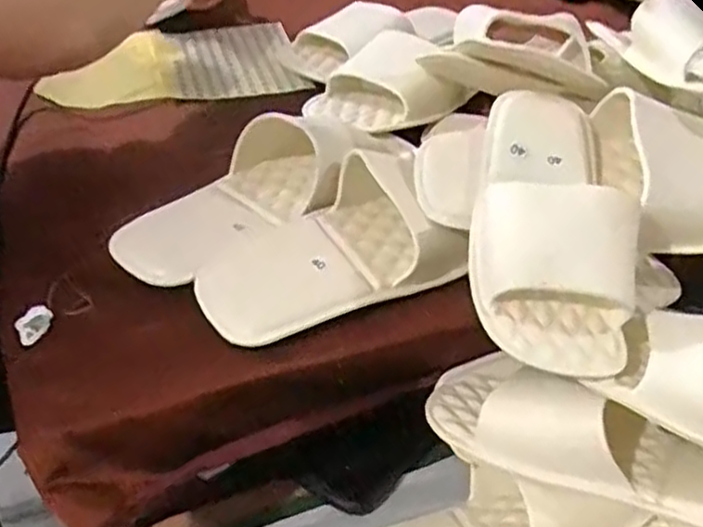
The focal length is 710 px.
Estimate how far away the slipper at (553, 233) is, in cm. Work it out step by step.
Edge pixels: (562, 97), (549, 372)
Actual size across the view ≈ 17.7 cm
Size in pixels = √((562 - 549)² + (372 - 97)²) = 275 px
Distance = focal length × actual size / size in pixels = 710 × 17.7 / 275 = 45.7 cm
